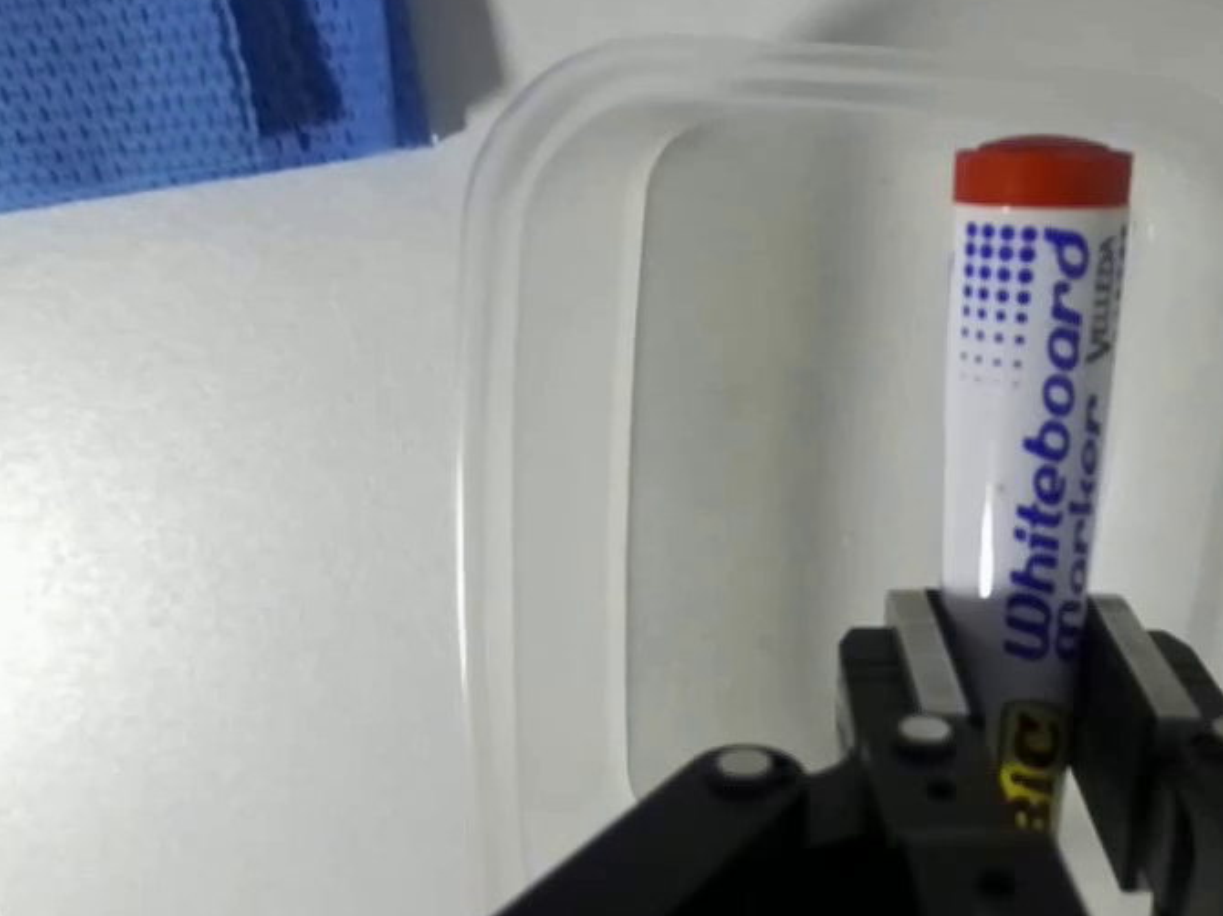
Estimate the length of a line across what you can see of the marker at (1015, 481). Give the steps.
True span ≈ 1.7 cm
Edges: (945, 478), (1097, 486)
Apparent span = √((1097 − 945)² + (486 − 478)²) = 152 px
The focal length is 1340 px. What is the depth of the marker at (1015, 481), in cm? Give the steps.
Distance = focal length × true span / apparent span = 1340 × 1.7 / 152 = 15.0 cm
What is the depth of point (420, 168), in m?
0.232
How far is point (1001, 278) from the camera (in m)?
0.144
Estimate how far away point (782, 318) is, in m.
0.237
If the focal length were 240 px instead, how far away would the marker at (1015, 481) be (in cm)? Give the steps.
Distance = focal length × true span / apparent span = 240 × 1.7 / 152 = 2.7 cm
